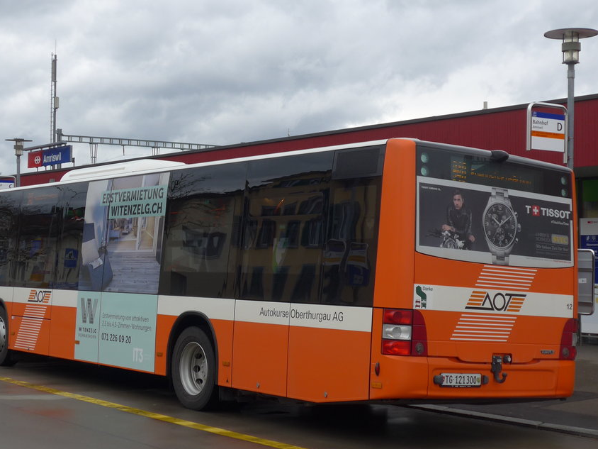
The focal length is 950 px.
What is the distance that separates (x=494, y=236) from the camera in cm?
975

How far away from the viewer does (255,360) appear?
10.4 meters

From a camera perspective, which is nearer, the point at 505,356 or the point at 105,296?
the point at 505,356

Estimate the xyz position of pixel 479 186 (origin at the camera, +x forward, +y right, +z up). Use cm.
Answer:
(971, 183, 39)

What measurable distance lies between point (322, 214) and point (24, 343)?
7390mm

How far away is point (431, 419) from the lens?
11605mm

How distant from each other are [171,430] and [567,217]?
193 inches

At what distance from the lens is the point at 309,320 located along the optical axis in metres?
9.79

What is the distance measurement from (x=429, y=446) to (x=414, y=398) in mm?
899

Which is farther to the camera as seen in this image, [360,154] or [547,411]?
[547,411]

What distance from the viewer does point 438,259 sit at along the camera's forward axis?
363 inches

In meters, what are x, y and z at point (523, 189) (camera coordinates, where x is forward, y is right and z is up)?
(10.12, 2.37, 0.37)

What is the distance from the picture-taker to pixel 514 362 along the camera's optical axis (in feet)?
32.1

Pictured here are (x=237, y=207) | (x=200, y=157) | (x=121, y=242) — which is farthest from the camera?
(x=200, y=157)

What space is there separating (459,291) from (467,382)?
0.89 meters

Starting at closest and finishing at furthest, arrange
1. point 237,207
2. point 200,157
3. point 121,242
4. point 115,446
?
point 115,446 → point 237,207 → point 121,242 → point 200,157

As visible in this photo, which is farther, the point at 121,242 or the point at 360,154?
the point at 121,242

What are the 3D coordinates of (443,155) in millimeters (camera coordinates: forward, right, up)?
(9435, 1423, 679)

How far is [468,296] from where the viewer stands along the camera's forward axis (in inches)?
372

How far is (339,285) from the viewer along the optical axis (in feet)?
31.1

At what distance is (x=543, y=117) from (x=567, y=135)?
70 centimetres

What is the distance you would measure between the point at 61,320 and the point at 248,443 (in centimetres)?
579

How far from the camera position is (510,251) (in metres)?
9.88
